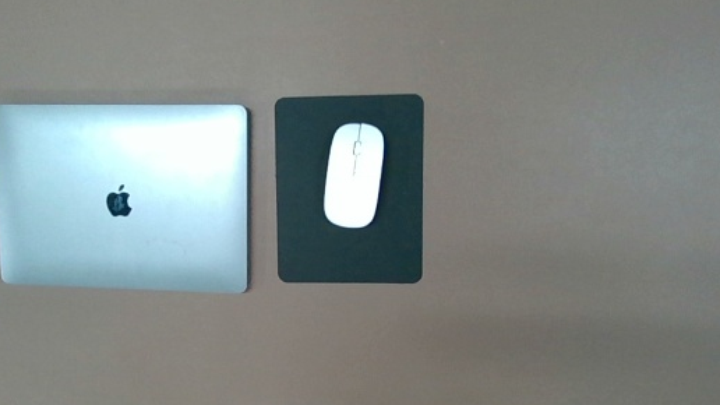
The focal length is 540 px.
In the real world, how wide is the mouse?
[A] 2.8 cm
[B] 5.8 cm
[B] 5.8 cm
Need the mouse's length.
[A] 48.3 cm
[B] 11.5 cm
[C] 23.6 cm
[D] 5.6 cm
[B] 11.5 cm
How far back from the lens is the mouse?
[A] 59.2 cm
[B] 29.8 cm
[A] 59.2 cm
